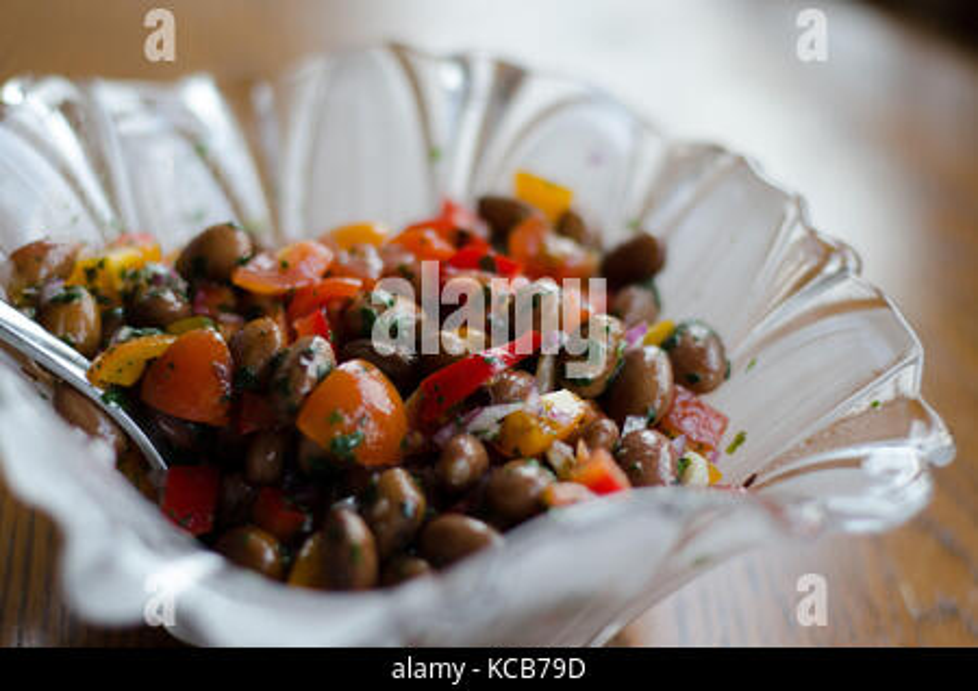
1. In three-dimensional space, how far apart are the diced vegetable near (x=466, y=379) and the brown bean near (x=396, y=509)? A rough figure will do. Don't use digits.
three centimetres
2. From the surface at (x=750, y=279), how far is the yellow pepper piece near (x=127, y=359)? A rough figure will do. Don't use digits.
twelve centimetres
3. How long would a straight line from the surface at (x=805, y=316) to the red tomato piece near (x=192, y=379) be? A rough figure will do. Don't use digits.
twelve centimetres
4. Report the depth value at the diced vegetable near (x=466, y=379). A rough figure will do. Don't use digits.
twenty-four centimetres
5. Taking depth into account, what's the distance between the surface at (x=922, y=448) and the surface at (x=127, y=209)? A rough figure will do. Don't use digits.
eighteen centimetres
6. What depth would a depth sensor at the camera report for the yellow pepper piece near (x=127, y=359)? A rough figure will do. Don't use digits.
twenty-four centimetres
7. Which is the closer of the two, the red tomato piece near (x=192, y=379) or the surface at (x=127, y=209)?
the red tomato piece near (x=192, y=379)
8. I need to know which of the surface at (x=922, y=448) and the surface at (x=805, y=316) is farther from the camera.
the surface at (x=805, y=316)
